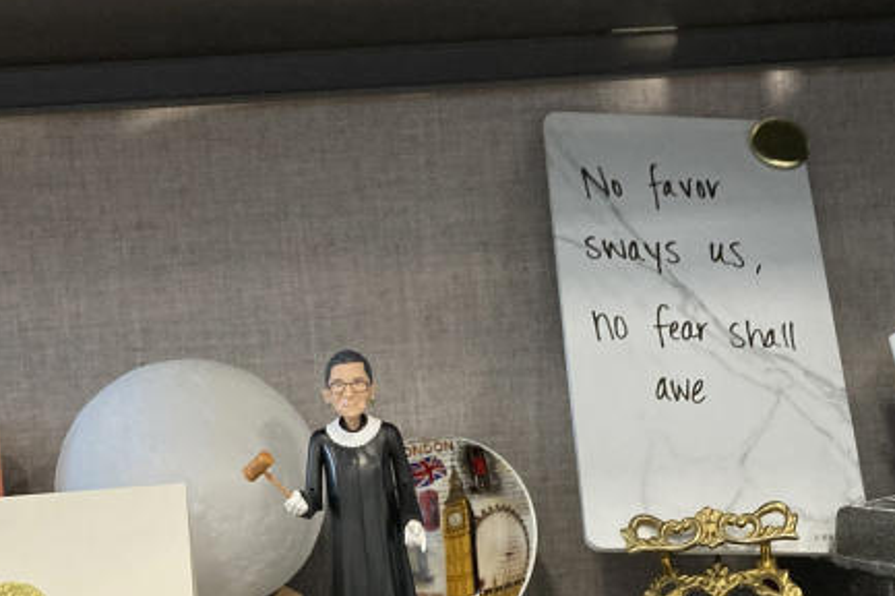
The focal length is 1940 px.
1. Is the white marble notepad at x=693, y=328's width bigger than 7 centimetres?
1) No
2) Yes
2
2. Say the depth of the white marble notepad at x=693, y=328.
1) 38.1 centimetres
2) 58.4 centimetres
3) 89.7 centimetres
3
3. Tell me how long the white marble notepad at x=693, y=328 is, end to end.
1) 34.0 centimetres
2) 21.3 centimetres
2
